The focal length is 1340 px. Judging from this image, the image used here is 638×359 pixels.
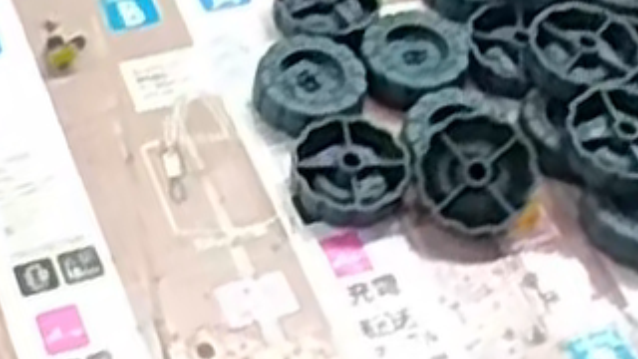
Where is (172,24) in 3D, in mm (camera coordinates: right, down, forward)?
(-54, -57, 498)

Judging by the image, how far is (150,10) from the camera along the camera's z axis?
500 millimetres

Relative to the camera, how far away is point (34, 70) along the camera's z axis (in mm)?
473

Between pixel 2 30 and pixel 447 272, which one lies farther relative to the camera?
pixel 2 30

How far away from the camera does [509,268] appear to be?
1.448 feet

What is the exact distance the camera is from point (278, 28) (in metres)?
0.494

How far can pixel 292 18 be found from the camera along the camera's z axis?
1.613 feet

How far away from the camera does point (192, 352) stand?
410mm

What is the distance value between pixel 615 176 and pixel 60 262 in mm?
181

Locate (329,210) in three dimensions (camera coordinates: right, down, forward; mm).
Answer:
(4, 10, 441)

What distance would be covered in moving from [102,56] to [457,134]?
0.436 ft

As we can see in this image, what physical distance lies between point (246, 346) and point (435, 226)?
78 millimetres

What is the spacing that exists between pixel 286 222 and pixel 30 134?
93mm

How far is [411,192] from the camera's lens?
45.0 cm

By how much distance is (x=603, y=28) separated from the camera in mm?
480

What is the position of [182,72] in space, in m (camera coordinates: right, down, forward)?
(-0.049, -0.038, 0.482)

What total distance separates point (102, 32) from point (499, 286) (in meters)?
0.172

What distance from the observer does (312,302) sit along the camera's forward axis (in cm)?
42.8

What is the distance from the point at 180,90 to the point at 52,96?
0.045m
